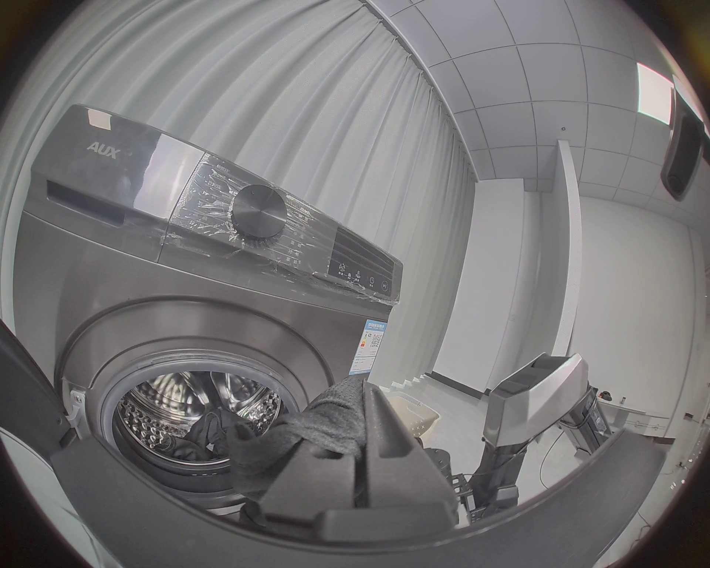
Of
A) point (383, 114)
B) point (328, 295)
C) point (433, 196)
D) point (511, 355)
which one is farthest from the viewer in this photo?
point (511, 355)

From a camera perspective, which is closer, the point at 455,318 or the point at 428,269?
the point at 428,269

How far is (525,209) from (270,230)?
3154 millimetres

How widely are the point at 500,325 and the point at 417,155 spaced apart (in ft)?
6.82

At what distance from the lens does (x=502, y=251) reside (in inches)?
82.46

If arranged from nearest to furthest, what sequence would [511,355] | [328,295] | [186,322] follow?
1. [186,322]
2. [328,295]
3. [511,355]

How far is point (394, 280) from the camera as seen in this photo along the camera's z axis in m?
0.38

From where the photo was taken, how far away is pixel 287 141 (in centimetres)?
65.0

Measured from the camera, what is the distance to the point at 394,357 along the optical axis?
156.2 cm

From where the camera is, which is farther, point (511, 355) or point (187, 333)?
point (511, 355)

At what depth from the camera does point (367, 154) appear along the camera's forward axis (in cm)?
96.7

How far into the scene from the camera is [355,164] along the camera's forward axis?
93.9 cm

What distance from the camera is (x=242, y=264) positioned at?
190mm

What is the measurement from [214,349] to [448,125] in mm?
2692

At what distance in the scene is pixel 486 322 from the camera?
203.7 cm

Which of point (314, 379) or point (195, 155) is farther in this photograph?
point (314, 379)

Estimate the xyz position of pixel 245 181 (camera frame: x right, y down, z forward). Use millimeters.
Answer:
(-121, -112, 180)

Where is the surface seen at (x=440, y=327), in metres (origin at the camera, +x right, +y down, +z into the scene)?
(1.006, 0.529, 2.112)

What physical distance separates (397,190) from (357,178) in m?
0.38

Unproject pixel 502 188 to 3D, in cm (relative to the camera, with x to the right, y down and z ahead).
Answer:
(216.2, -137.3, 220.1)

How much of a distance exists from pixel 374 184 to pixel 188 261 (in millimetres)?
1092

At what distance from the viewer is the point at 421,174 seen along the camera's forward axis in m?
1.37

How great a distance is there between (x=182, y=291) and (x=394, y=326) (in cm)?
143.6
